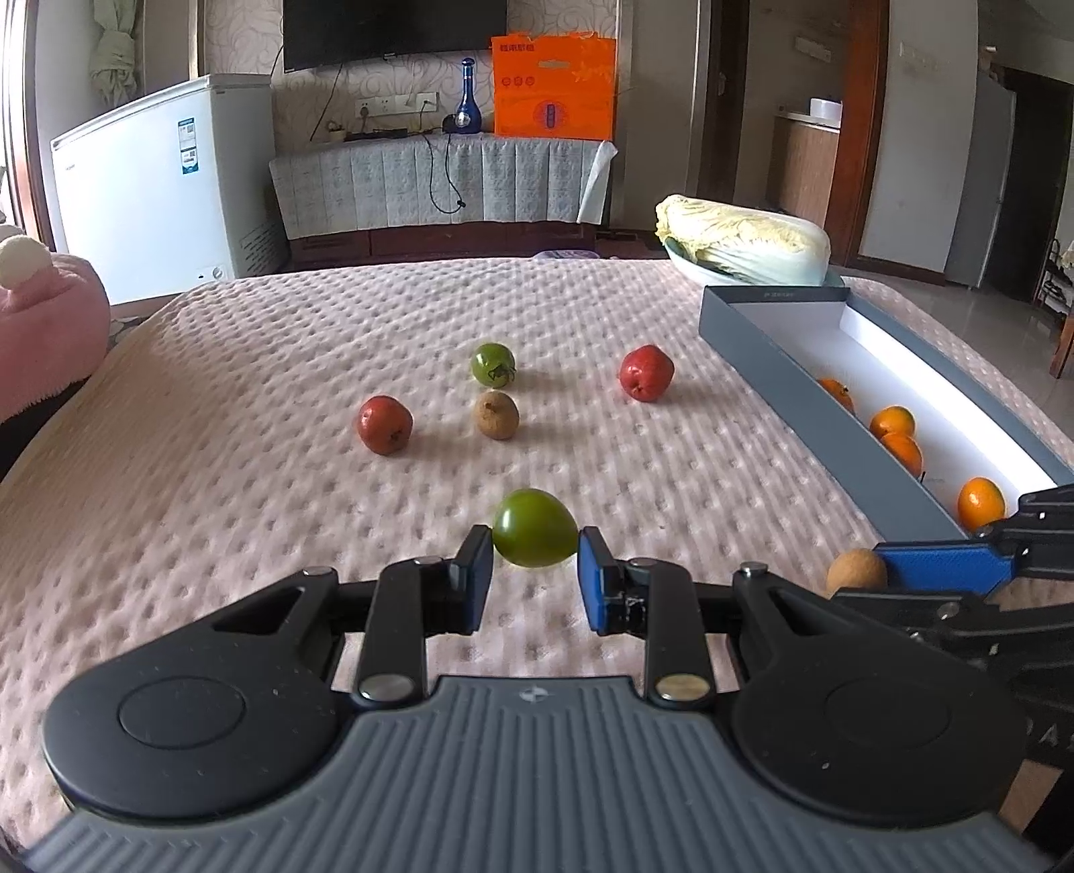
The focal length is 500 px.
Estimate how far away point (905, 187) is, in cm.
199.3
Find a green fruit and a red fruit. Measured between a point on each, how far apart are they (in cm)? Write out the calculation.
Green fruit: pixel (535, 532), depth ≈ 15.1 cm
Red fruit: pixel (646, 371), depth ≈ 30.4 cm
Difference across the image ≈ 9.4 cm
Depth difference = 30.4 − 15.1 = 15.3 cm
Straight-line distance = √(difference across the image² + depth difference²) = √(9.4² + 15.3²) = 18.0 cm
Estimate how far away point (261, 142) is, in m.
1.539
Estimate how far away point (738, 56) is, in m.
2.546
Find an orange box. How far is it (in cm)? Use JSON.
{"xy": [554, 86], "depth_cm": 141.2}
